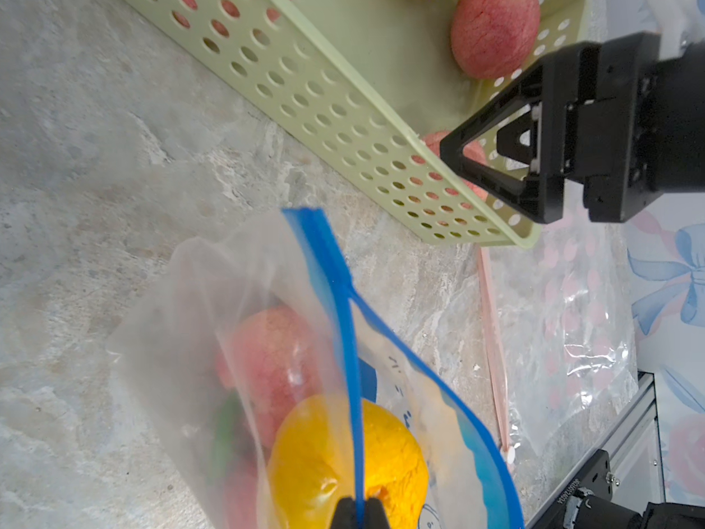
Work out how far left or right the pink fruit at pixel (x=497, y=15) is from the claw. Reply in plain English. Maybe 98 millimetres right.
Measure the gap from the fingertips to the yellow fruit at pixel (x=318, y=487). Reply in plain English. 28 millimetres in a straight line.
Along the approach direction, how far is the pink fruit at pixel (x=497, y=15) past the fingertips? Reply in plain English. 264 millimetres from the fingertips.
how far is the pale green perforated basket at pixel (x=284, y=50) in front of gripper along the direction its pointing
Reply in plain English. Around 130 millimetres forward.
Is the target, the pale green perforated basket, left or right of where the fingers are? Reply in plain English. Left, that's it.
